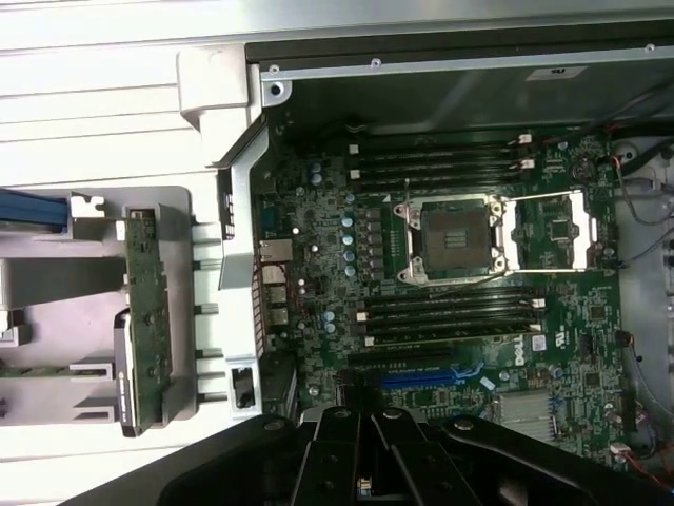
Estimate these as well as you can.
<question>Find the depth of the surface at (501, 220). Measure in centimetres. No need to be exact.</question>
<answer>Close to 35 centimetres.</answer>
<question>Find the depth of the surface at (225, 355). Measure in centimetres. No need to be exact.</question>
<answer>Close to 20 centimetres.</answer>
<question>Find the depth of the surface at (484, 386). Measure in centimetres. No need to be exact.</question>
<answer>Close to 36 centimetres.</answer>
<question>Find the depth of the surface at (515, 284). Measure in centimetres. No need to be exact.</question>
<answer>Close to 36 centimetres.</answer>
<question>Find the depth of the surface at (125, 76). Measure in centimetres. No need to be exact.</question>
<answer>Close to 36 centimetres.</answer>
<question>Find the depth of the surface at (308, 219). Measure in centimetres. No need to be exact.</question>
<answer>Close to 35 centimetres.</answer>
